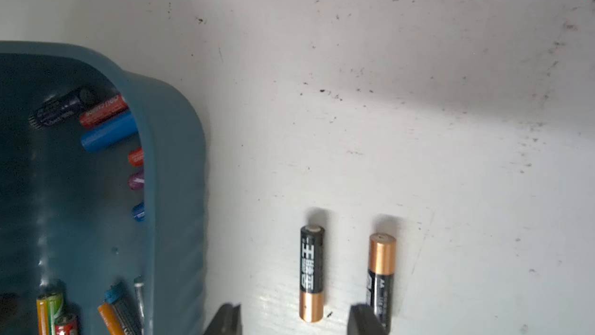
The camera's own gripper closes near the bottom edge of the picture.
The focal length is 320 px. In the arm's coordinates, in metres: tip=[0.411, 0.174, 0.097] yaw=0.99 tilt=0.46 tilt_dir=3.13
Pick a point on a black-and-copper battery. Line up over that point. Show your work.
Black-and-copper battery: at (312, 231)
Where the gripper would land: (329, 224)
Gap right in the image ≈ -0.008 m
Gap up in the image ≈ -0.002 m
Image right, in the arm's axes = (cos(yaw), sin(yaw)) = (cos(0.99), sin(0.99)) = (0.549, 0.836)
Image up, in the arm's axes = (-sin(yaw), cos(yaw)) = (-0.836, 0.549)
Move = gap right × image right + gap up × image up = -0.008 × (0.549, 0.836) + (-0.002) × (-0.836, 0.549) = (-0.003, -0.008) m
Goal = tip + move = (0.411, 0.174) + (-0.003, -0.008) = (0.408, 0.166) m
Length of the move = √((-0.003)² + (-0.008)²) = 0.009 m
Lined up before the move (within 0.02 m)? 0.009 < 0.02, so yes
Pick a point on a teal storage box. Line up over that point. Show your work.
Teal storage box: at (50, 196)
Where the gripper would land: (329, 224)
Gap right in the image ≈ -0.203 m
Gap up in the image ≈ 0.001 m
Image right, in the arm's axes = (cos(yaw), sin(yaw)) = (cos(0.99), sin(0.99)) = (0.549, 0.836)
Image up, in the arm's axes = (-sin(yaw), cos(yaw)) = (-0.836, 0.549)
Move = gap right × image right + gap up × image up = -0.203 × (0.549, 0.836) + 0.001 × (-0.836, 0.549) = (-0.112, -0.169) m
Goal = tip + move = (0.411, 0.174) + (-0.112, -0.169) = (0.299, 0.005) m
Length of the move = √((-0.112)² + (-0.169)²) = 0.203 m
Lined up before the move (within 0.02 m)? 0.203 ≥ 0.02, so no
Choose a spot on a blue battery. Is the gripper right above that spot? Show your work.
Blue battery: at (117, 129)
Where the gripper would land: (329, 224)
Gap right in the image ≈ -0.131 m
Gap up in the image ≈ 0.049 m
Image right, in the arm's axes = (cos(yaw), sin(yaw)) = (cos(0.99), sin(0.99)) = (0.549, 0.836)
Image up, in the arm's axes = (-sin(yaw), cos(yaw)) = (-0.836, 0.549)
Move = gap right × image right + gap up × image up = -0.131 × (0.549, 0.836) + 0.049 × (-0.836, 0.549) = (-0.113, -0.083) m
Goal = tip + move = (0.411, 0.174) + (-0.113, -0.083) = (0.298, 0.091) m
Length of the move = √((-0.113)² + (-0.083)²) = 0.140 m
Lined up (within 0.02 m)? 0.140 ≥ 0.02, so no
